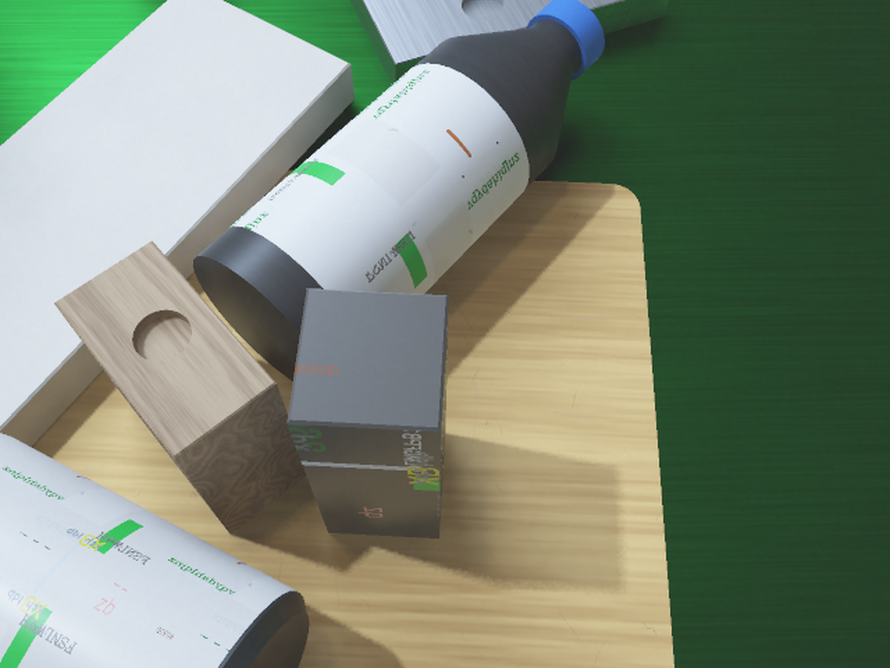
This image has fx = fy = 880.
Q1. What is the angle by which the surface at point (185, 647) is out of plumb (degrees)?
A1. 73 deg

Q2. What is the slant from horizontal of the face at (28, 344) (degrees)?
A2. 0 deg

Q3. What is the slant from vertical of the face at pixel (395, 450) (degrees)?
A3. 0 deg

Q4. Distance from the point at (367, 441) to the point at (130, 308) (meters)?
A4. 0.08 metres

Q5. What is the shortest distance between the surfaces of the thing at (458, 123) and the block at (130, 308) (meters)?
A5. 0.01 metres

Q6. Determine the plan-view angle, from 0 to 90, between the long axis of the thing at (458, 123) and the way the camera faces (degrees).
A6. 38 deg

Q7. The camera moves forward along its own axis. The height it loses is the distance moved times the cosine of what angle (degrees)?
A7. 28 deg

